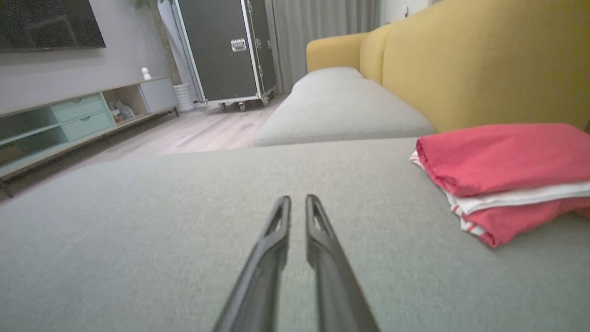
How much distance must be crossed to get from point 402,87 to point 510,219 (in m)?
0.995

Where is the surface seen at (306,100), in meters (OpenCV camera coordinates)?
(0.046, -0.338, 0.916)

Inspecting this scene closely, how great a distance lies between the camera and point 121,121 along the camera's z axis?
2280 millimetres

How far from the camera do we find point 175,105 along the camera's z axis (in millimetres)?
2889

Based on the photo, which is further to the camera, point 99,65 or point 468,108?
point 99,65

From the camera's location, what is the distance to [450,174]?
253mm

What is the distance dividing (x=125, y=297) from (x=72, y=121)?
228.8 centimetres

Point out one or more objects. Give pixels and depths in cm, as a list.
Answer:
- garment (502,156): 24.0 cm

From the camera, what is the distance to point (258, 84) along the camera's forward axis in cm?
256.9

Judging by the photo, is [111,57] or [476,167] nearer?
[476,167]

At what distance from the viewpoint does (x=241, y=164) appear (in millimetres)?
397

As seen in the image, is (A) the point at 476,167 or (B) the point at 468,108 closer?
(A) the point at 476,167

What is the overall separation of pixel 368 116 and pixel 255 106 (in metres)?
2.495

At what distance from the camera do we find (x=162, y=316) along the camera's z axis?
0.183m

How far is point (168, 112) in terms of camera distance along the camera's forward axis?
123.44 inches

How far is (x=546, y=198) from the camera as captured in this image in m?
0.192

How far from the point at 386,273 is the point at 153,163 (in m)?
0.482

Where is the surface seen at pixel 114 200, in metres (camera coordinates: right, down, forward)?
(-0.279, 0.025, 0.343)
